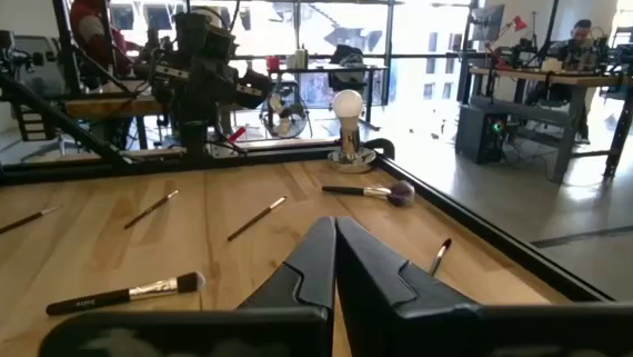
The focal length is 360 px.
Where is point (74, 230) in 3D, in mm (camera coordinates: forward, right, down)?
(483, -332, 72)

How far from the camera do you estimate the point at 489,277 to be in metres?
0.400

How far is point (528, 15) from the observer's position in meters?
3.581

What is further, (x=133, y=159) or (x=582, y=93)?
(x=582, y=93)

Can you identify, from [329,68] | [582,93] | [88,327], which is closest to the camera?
[88,327]

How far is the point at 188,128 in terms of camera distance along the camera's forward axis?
0.700 m

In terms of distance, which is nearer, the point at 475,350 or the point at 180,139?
the point at 475,350

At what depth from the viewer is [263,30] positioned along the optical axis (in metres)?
4.319

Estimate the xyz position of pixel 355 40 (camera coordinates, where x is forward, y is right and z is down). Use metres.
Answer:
(4.645, 0.505, -1.781)

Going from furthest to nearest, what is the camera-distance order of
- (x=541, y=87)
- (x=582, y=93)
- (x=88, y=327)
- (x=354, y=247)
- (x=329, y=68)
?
(x=329, y=68) > (x=541, y=87) > (x=582, y=93) > (x=354, y=247) > (x=88, y=327)

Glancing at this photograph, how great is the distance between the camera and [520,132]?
135.96 inches

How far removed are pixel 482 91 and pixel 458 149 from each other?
789mm

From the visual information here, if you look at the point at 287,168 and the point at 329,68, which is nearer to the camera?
the point at 287,168

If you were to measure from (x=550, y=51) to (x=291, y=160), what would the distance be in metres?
3.686

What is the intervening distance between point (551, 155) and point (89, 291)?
3.895 meters

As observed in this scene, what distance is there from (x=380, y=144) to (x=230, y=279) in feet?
1.690

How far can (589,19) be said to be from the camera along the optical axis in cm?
340.0

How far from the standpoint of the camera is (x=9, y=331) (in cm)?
31.1

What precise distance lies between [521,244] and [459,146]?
3482 millimetres

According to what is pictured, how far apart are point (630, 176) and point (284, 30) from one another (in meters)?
3.793

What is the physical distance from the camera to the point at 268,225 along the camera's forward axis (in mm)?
511

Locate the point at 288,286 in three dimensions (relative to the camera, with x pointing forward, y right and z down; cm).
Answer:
(6.4, -0.5, 1.9)

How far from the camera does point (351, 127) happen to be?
709 mm
